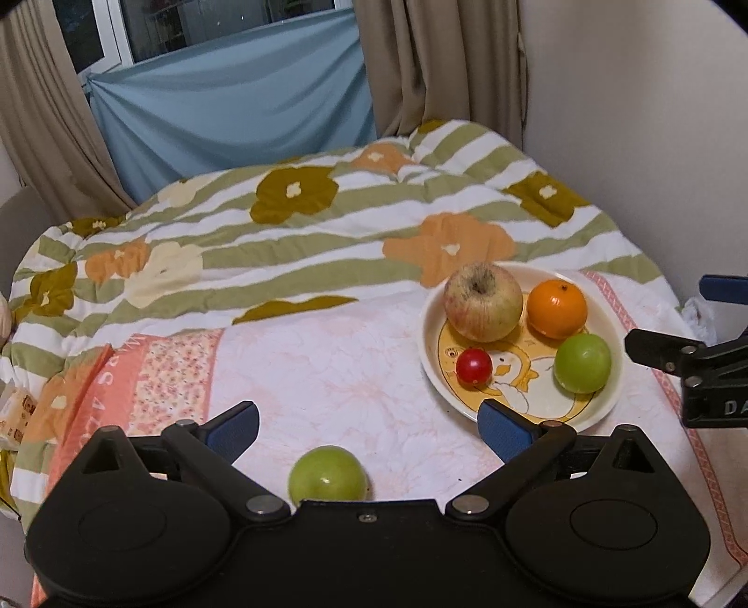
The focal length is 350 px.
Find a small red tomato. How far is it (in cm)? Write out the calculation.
Location: (473, 366)
Opposite edges: (473, 385), (475, 348)
Size in pixels = √((475 − 473)² + (385 − 348)²) = 37 px
Physical size ≈ 3.1 cm
Distance from the camera = focal length × physical size / size in pixels = 350 × 3.1 / 37 = 29.3 cm
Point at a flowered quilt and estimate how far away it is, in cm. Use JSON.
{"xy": [323, 231], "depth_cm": 79.8}
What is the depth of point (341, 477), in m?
0.21
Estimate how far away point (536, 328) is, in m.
0.31
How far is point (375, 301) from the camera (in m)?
0.39
